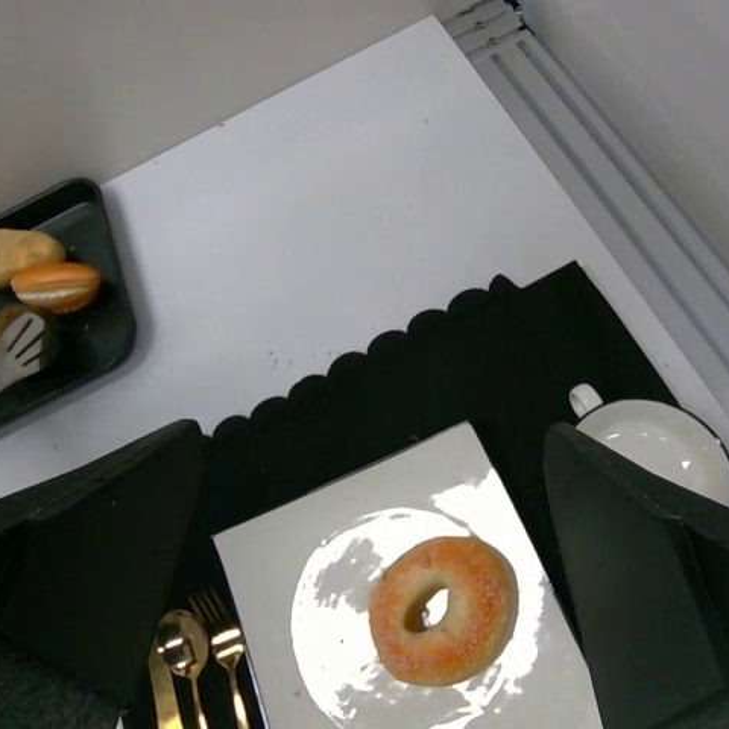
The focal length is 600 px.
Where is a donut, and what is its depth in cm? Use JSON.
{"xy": [442, 653], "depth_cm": 36.1}
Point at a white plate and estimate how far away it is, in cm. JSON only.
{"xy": [304, 565], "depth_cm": 42.8}
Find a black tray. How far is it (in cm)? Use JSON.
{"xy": [97, 337], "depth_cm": 56.0}
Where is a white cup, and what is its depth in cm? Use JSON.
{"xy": [655, 433], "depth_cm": 38.8}
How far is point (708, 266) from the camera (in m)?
0.479
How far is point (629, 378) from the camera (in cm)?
43.7
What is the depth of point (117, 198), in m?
0.625
